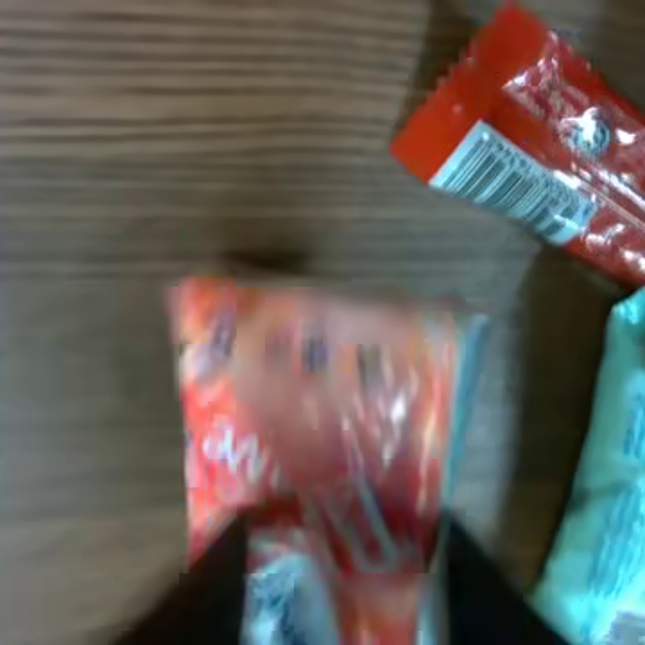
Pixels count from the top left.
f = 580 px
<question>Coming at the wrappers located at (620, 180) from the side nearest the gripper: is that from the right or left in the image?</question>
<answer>left</answer>
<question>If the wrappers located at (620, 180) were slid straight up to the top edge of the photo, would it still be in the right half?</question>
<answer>yes</answer>
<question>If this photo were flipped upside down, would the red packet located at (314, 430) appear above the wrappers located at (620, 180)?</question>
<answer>yes</answer>
